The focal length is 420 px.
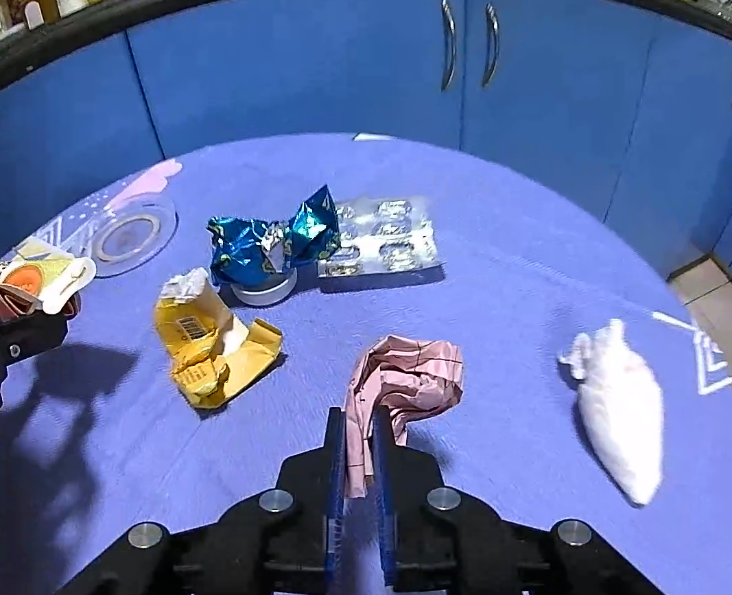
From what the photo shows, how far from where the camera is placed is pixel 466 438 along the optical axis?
6.84 inches

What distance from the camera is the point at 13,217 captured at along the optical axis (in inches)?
14.97

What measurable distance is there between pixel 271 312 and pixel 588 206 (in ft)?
2.288

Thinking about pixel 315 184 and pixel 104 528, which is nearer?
pixel 104 528

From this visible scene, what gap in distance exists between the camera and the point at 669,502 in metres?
0.139

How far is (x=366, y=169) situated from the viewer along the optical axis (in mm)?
328

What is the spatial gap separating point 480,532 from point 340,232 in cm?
18.9

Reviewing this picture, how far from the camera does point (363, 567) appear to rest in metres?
0.137

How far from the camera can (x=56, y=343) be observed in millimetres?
156

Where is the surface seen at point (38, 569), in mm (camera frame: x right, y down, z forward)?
(-156, 128, 122)

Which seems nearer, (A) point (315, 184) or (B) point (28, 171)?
(A) point (315, 184)

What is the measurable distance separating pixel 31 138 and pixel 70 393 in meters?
0.339

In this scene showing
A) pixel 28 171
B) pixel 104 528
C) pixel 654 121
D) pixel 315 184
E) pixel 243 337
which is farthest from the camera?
pixel 654 121

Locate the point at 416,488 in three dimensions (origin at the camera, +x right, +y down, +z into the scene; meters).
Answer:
(0.011, 0.039, 0.080)

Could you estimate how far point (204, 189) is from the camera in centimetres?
32.4

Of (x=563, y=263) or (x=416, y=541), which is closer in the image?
(x=416, y=541)

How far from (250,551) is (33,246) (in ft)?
1.213

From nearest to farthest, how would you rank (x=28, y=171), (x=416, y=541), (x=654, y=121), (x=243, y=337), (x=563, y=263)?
(x=416, y=541)
(x=243, y=337)
(x=563, y=263)
(x=28, y=171)
(x=654, y=121)

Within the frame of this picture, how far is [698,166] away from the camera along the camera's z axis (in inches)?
28.01

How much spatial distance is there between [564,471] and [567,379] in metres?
0.050

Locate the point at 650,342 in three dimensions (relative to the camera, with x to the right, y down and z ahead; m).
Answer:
(0.163, 0.024, 0.200)

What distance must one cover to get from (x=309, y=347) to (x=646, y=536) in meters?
0.189

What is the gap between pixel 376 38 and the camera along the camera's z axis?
40.0 centimetres
